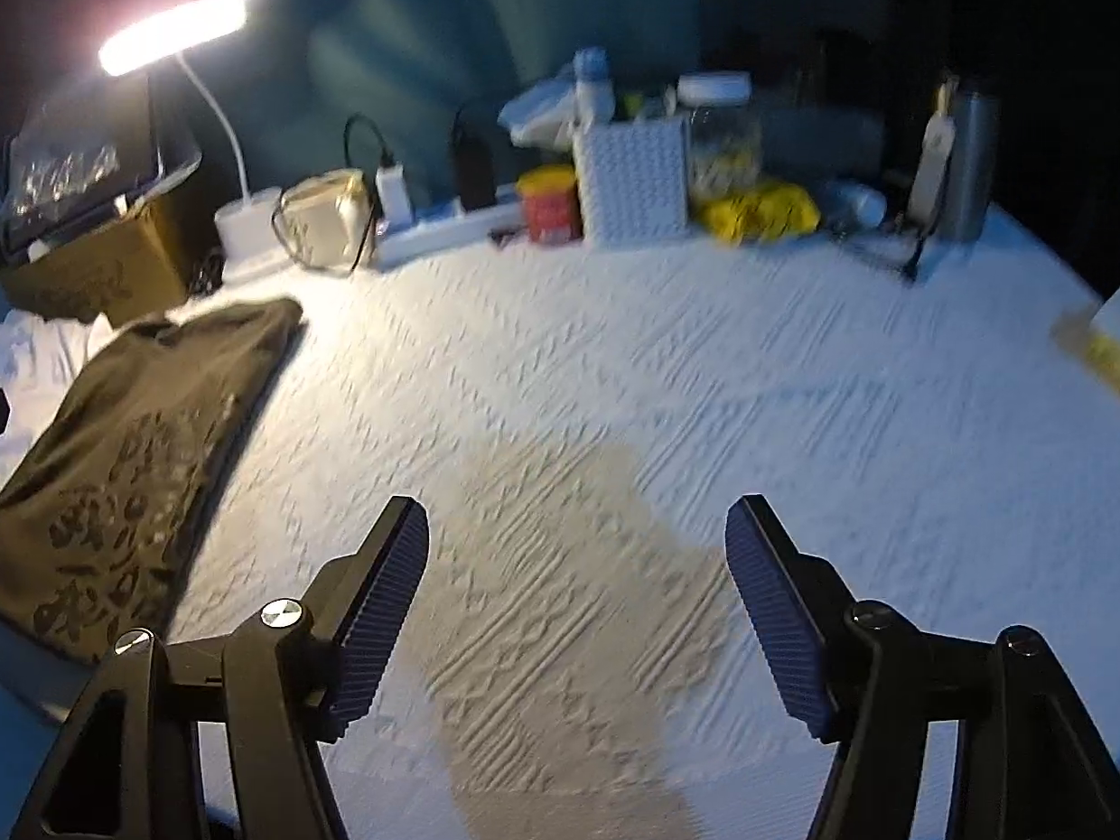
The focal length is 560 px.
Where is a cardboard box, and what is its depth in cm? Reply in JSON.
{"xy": [129, 269], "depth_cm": 47.7}
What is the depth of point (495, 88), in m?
0.50
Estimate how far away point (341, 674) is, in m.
0.07
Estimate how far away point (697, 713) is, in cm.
19.0
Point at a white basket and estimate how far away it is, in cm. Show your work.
Pixel: (630, 167)
Edges: (578, 188), (685, 178)
Size in pixels = sqrt((685 - 578)^2 + (188 - 178)^2) = 107 px
Actual size ≈ 9.6 cm
Depth = focal length * actual size / size in pixels = 560 * 9.6 / 107 = 50.2 cm
